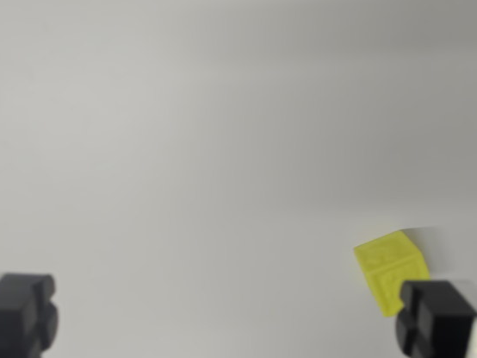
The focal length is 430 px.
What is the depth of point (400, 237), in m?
0.450
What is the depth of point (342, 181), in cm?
44.9
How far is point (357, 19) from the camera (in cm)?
40.6
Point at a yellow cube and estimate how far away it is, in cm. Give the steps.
Position in the image: (390, 260)
Edges: (368, 284), (424, 259)
Size in the image = √((424 − 368)² + (284 − 259)²) = 61 px
Physical size ≈ 5.7 cm
Distance from the camera = focal length × physical size ÷ size in the image = 430 × 5.7 ÷ 61 = 40.2 cm
